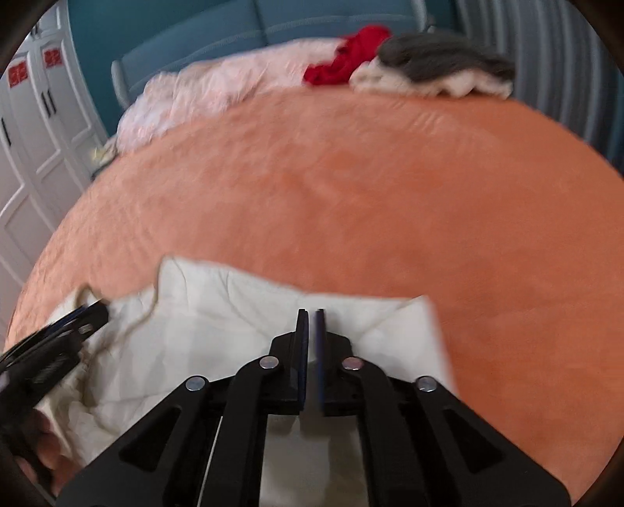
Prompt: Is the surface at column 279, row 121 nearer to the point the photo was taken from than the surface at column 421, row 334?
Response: nope

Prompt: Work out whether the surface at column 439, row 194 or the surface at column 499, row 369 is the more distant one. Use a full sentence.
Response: Of the surface at column 439, row 194 and the surface at column 499, row 369, the one with the larger depth is the surface at column 439, row 194.

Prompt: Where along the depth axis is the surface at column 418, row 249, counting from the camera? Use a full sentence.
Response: The image puts the surface at column 418, row 249 at a depth of 0.156 metres.

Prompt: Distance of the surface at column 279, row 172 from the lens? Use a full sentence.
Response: The z-distance from the camera to the surface at column 279, row 172 is 0.268 metres.

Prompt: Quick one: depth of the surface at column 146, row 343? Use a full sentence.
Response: Relative to the camera, the surface at column 146, row 343 sits at a depth of 0.138 metres.

